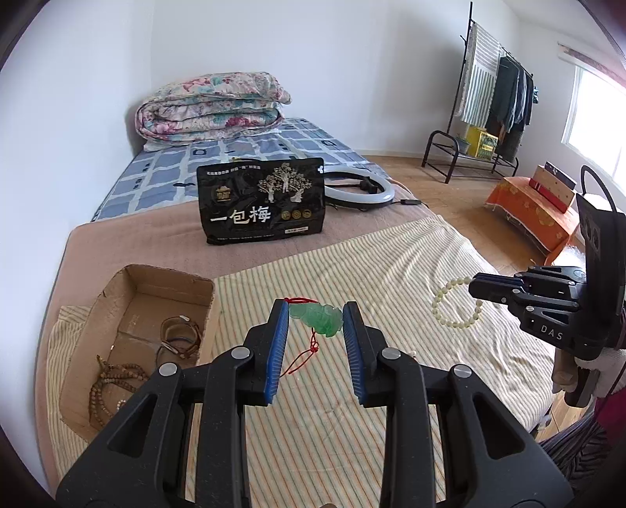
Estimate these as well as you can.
camera to point (x=362, y=81) distance pls
In meters, please.
1.49
What distance is point (x=436, y=174) from the camera at? In meters, please.
1.85
What is the true 3D distance from point (x=500, y=296) to point (x=285, y=65)? In meters, please.
1.68
how far away is point (x=244, y=158) from point (x=484, y=72)
In meters, please.
2.07
